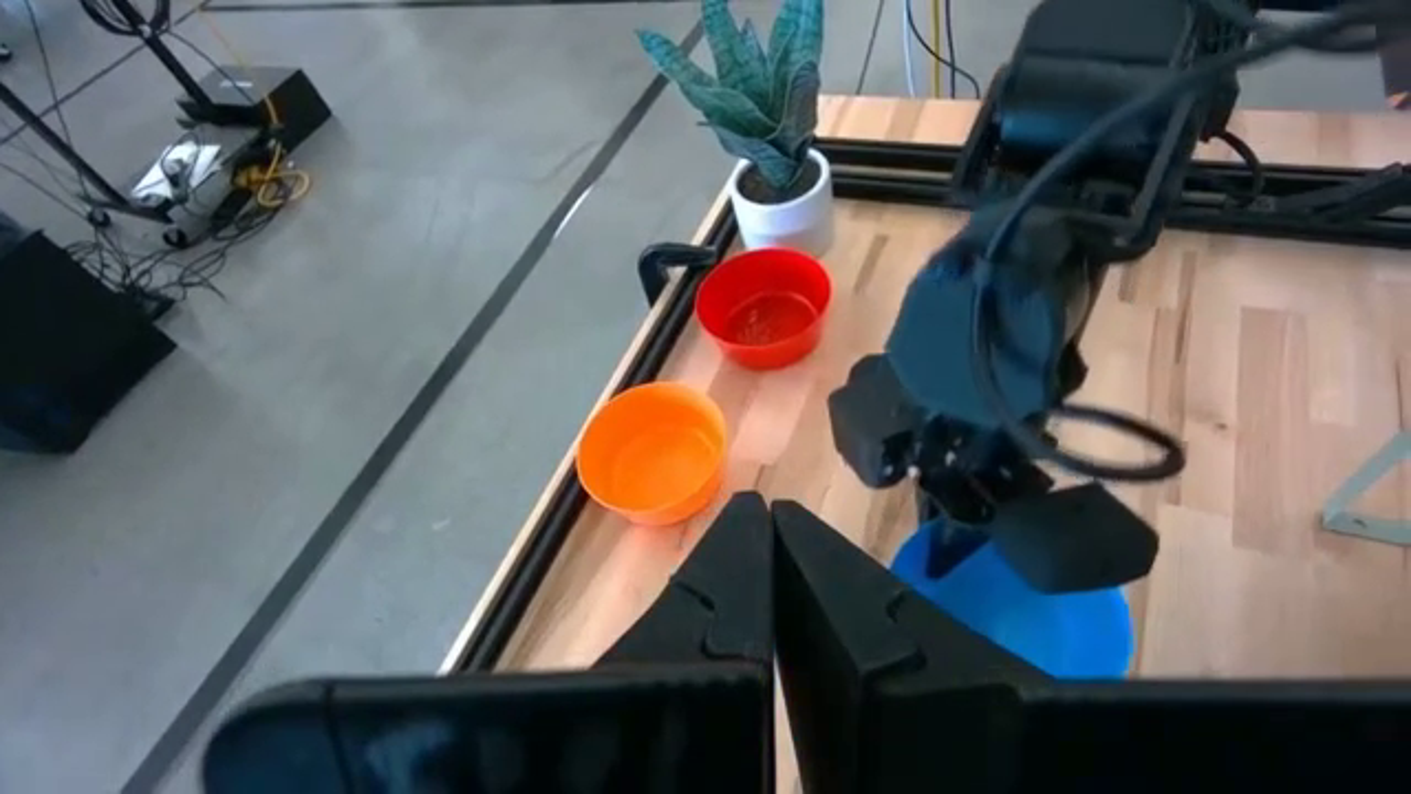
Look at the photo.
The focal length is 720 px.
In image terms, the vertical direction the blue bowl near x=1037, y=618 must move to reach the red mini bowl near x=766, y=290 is up.
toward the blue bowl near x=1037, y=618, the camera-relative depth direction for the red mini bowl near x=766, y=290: closer
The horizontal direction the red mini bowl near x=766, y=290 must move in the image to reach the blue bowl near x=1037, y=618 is right.
